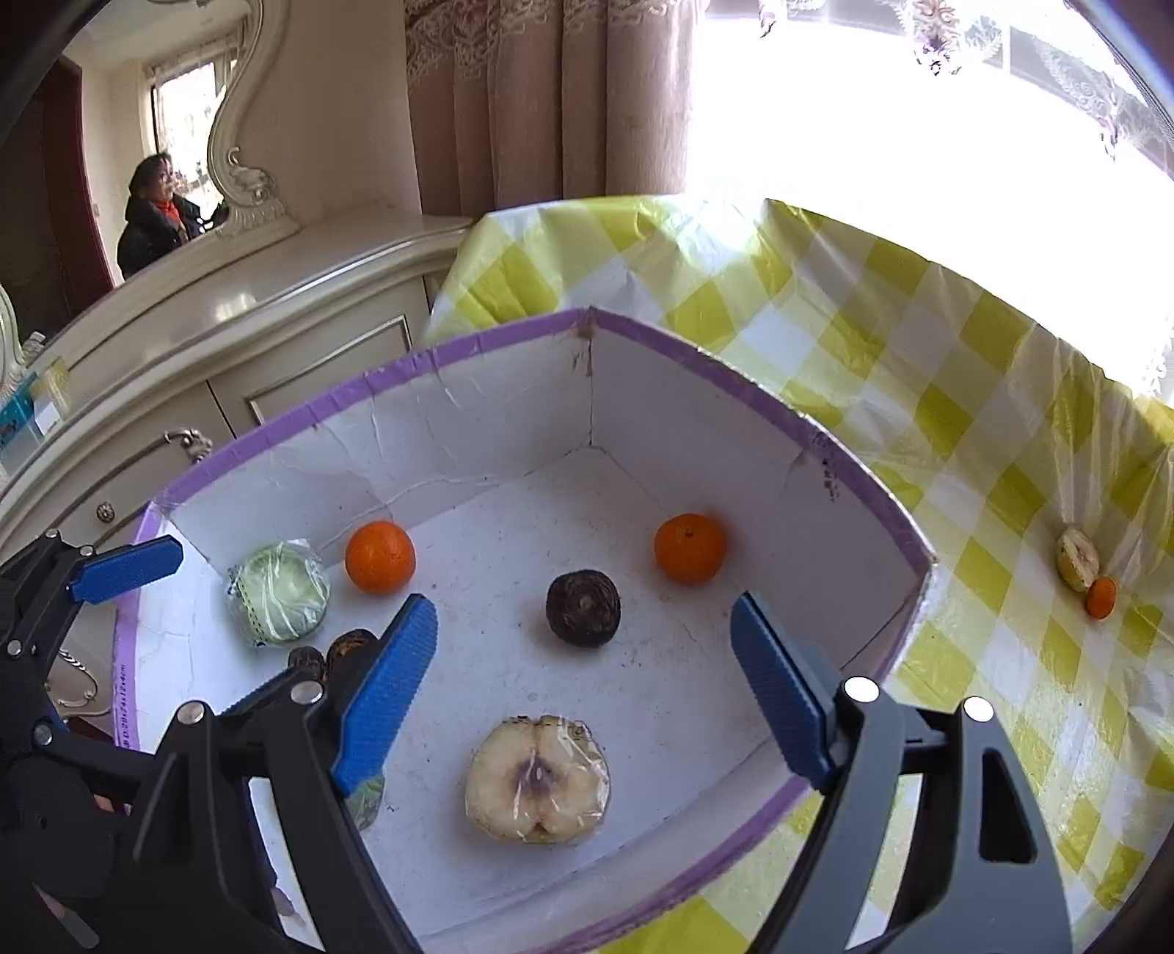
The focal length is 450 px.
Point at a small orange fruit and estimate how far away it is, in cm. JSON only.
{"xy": [690, 541], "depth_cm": 24.6}
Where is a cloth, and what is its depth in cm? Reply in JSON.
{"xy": [882, 372], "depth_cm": 34.7}
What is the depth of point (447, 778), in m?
0.19
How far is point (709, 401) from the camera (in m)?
0.23
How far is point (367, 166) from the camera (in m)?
0.64
